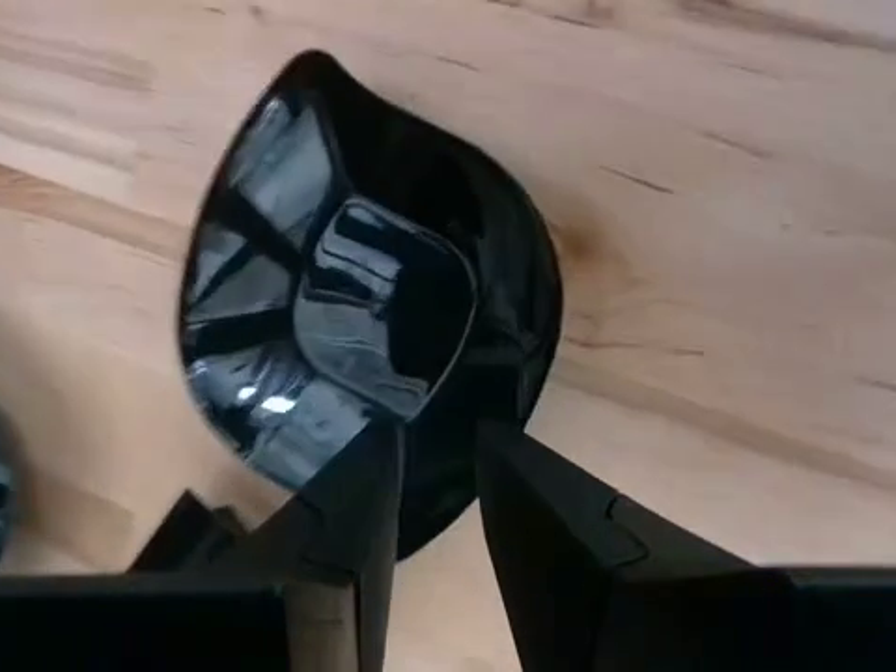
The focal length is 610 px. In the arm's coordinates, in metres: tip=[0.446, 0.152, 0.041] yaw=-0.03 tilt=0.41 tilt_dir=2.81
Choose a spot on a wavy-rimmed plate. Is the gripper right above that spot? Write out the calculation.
Wavy-rimmed plate: at (366, 336)
Where the gripper would land: (469, 409)
Offset right in the image ≈ -0.021 m
Offset up in the image ≈ 0.014 m
Image right, in the arm's axes = (cos(yaw), sin(yaw)) = (cos(-0.03), sin(-0.03)) = (1.000, -0.030)
Image up, in the arm's axes = (-sin(yaw), cos(yaw)) = (0.030, 1.000)
Move = offset right * image right + offset up * image up = -0.021 * (1.000, -0.030) + 0.014 * (0.030, 1.000) = (-0.021, 0.015) m
Goal = tip + move = (0.446, 0.152) + (-0.021, 0.015) = (0.425, 0.167) m
Length of the move = sqrt((-0.021)^2 + 0.015^2) = 0.026 m
Lined up (within 0.02 m)? 0.026 >= 0.02, so no
